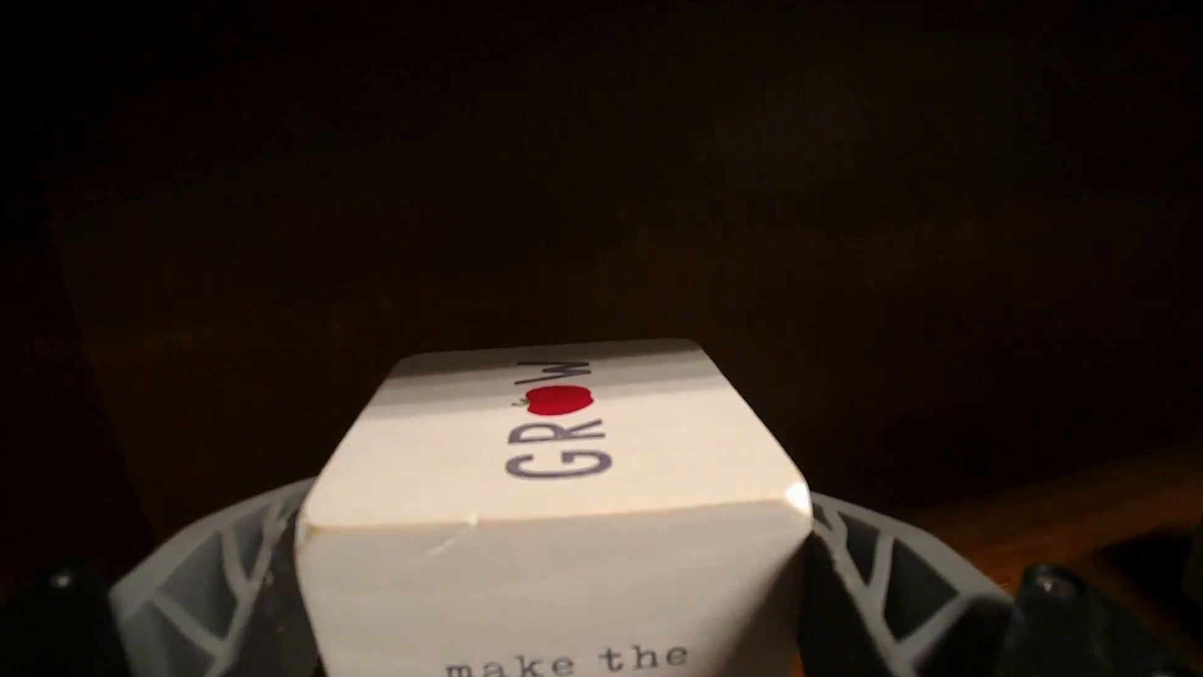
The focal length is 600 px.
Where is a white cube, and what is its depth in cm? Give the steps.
Position in the image: (546, 589)
Edge pixels: (316, 640), (802, 547)
Size in pixels = √((802 − 316)² + (640 − 547)²) = 495 px
Physical size ≈ 7.3 cm
Depth = focal length × physical size / size in pixels = 600 × 7.3 / 495 = 8.8 cm
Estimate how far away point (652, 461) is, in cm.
9.3
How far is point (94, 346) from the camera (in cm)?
32.2
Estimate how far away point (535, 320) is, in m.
0.333
